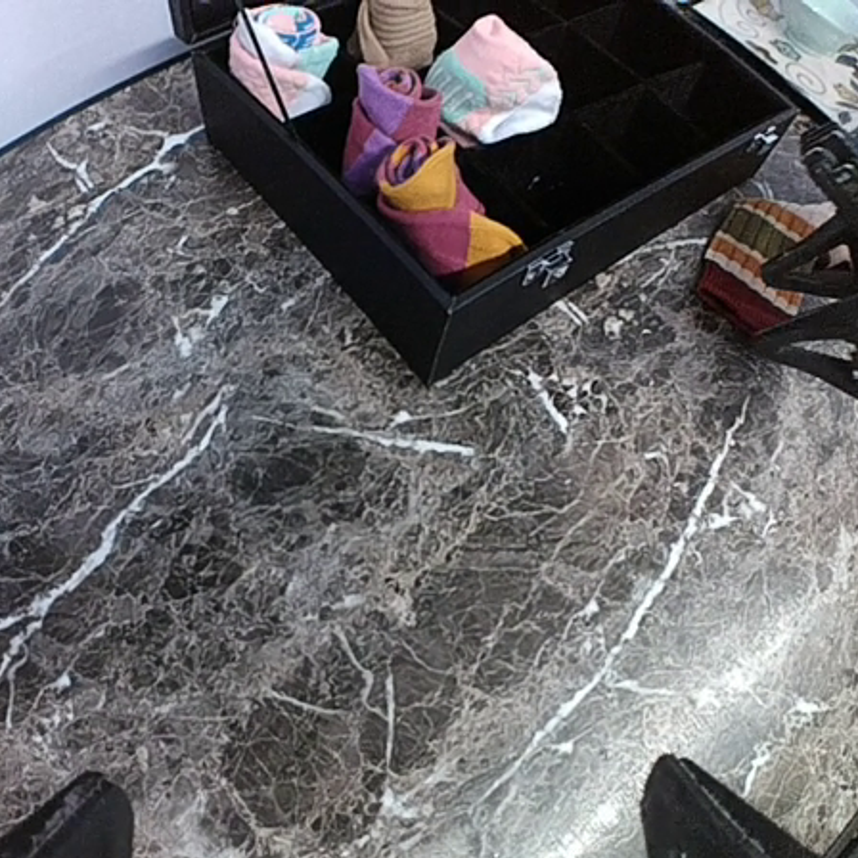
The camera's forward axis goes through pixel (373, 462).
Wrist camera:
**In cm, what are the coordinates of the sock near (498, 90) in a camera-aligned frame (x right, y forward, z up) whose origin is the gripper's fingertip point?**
6.7, 23.1, 26.1

